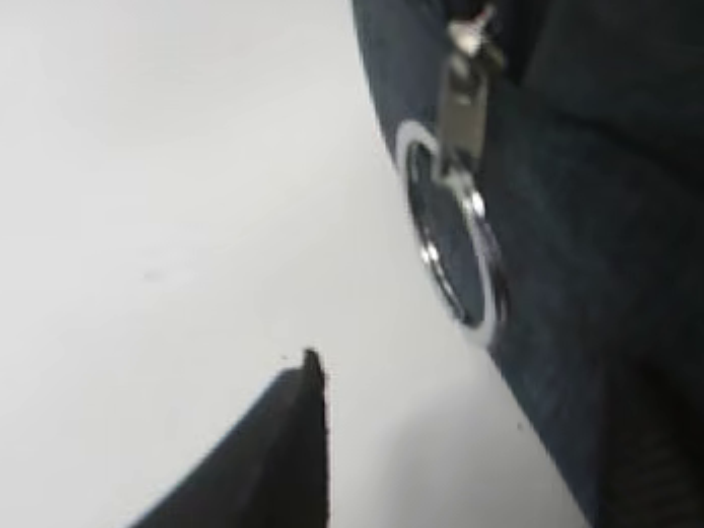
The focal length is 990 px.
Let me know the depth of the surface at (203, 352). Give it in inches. From the viewpoint of this photo, the surface at (203, 352) is 8 inches away.
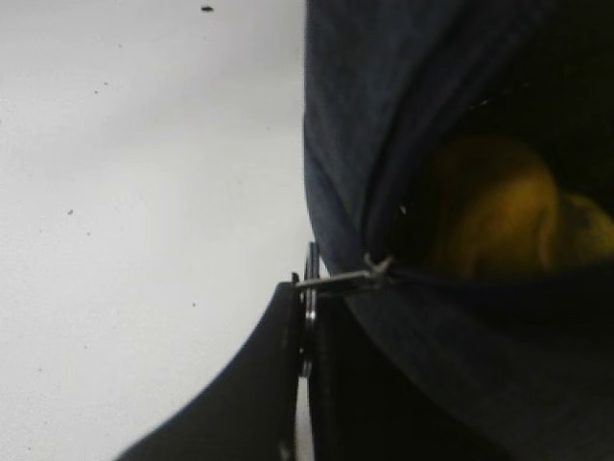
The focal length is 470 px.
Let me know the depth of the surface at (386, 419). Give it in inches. From the viewpoint of this photo, the surface at (386, 419) is 3 inches away.
